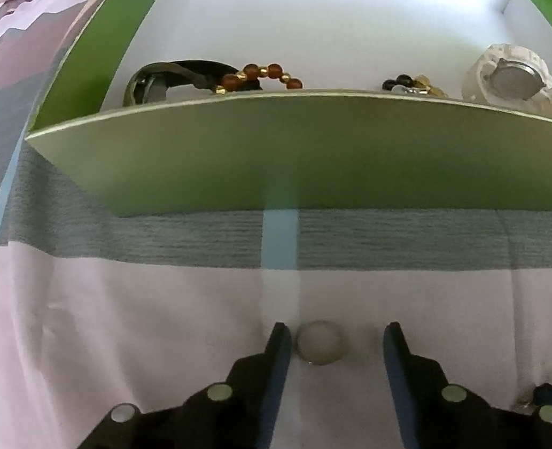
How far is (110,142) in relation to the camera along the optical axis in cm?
9.3

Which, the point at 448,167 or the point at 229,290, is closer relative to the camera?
the point at 448,167

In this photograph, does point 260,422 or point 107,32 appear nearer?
point 260,422

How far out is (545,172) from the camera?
9.8cm

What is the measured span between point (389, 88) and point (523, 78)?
82 mm

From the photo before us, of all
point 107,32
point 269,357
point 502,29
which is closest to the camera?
point 269,357

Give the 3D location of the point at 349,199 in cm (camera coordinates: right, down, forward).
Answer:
(3.0, -1.1, 13.4)

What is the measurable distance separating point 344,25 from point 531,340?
0.219 metres

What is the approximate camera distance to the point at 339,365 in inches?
4.70

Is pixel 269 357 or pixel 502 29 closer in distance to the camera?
pixel 269 357

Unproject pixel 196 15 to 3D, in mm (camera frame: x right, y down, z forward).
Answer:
(-66, -155, 207)

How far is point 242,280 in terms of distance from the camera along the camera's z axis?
135 millimetres

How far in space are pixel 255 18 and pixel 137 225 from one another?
0.158m

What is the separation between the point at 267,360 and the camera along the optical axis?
0.313 ft

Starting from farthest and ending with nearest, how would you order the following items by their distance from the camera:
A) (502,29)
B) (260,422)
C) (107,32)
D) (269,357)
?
(502,29)
(107,32)
(269,357)
(260,422)

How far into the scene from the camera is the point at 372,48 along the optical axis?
0.180 metres

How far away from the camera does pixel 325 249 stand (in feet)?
0.449

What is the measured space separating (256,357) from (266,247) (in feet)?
0.175

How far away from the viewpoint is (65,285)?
141 mm

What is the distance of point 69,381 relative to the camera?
0.123 m

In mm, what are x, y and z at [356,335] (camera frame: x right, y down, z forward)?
(31, 44, 123)

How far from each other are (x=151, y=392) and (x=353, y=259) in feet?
0.344

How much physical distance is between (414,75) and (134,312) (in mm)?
196
